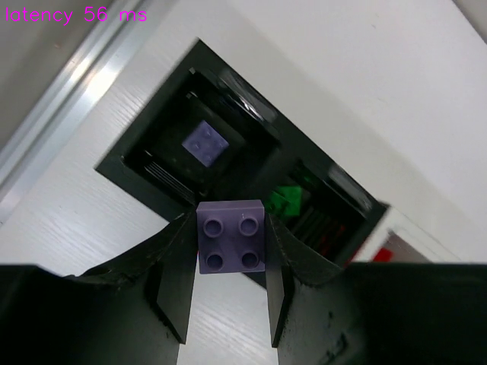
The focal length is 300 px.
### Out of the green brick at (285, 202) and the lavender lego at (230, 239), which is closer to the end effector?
The lavender lego

